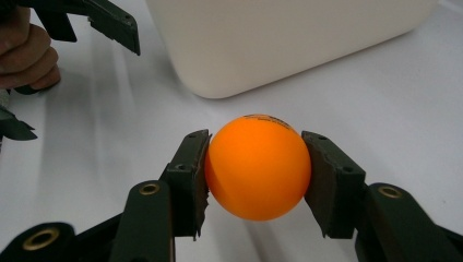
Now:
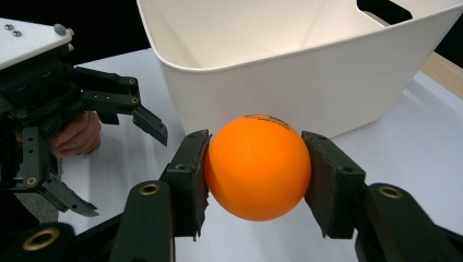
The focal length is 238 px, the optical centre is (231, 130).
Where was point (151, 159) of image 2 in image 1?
[126, 93]
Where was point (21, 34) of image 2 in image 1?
out of view
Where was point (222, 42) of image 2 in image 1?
out of view
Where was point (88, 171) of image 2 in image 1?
[44, 112]
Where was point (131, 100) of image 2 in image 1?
out of view
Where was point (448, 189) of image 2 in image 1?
out of view
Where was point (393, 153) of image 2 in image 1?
[441, 64]
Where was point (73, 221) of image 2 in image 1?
[20, 169]
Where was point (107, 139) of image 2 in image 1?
[70, 75]
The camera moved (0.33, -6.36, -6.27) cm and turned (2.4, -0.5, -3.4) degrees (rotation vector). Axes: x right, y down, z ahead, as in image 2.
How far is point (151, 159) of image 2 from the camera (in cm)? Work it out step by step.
In image 1: (126, 93)
Lens distortion: small
Corrected for the turn = (126, 93) rotated by (-2.4, 0.5, 3.4) degrees = (131, 97)
Shift in y = 97 − 159 = -62 px
Pixels from centre = 97 − 130 = -33 px
Depth = (focal length × move down − pixels from centre × move ahead) / shift = (238 × (-6.36) − (-33) × (-6.27)) / (-62) = (-1513.68 − 206.91) / (-62) = -1720.59 / (-62) = 27.8 cm
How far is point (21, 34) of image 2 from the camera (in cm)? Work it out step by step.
In image 1: out of view, so can't triangulate
Depth ≈ 15.5 cm
